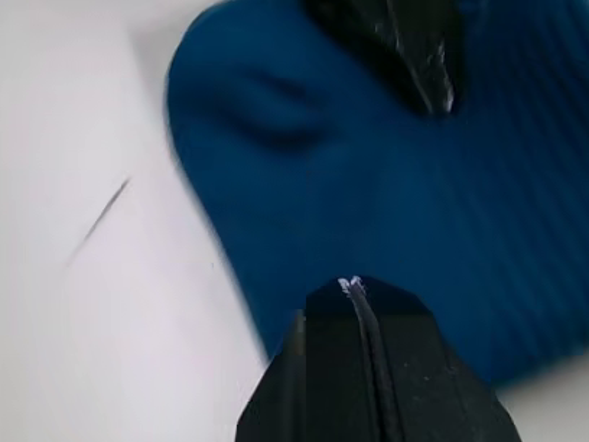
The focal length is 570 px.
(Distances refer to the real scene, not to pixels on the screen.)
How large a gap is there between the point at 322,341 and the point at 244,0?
0.328 ft

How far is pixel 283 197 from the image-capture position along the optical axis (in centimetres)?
11.9

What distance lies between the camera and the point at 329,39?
0.132 metres

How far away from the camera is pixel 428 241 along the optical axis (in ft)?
0.353

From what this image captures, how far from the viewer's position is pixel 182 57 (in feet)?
0.447

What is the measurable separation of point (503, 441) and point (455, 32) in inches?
3.55

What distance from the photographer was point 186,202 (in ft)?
0.412

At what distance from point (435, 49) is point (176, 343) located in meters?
0.079

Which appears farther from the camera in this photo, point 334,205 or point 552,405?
point 334,205

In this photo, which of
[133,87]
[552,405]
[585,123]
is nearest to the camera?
[552,405]

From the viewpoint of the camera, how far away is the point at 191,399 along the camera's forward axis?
0.327 feet

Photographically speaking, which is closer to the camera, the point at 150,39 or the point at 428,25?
the point at 428,25

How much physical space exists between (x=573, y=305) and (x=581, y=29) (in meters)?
0.057

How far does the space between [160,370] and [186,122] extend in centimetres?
5.9

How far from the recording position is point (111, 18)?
168 millimetres

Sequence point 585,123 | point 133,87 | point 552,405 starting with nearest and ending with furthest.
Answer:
point 552,405
point 585,123
point 133,87

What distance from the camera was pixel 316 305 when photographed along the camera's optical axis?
0.283 ft

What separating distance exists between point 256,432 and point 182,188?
76 mm

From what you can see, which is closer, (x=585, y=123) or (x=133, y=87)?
(x=585, y=123)

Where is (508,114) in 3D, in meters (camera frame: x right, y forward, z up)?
(0.045, 0.118, 0.022)

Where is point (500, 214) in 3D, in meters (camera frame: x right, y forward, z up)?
(0.039, 0.107, 0.001)

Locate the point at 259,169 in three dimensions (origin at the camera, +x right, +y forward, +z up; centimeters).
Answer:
(-0.8, 12.3, 1.1)

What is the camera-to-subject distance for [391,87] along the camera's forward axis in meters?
0.126
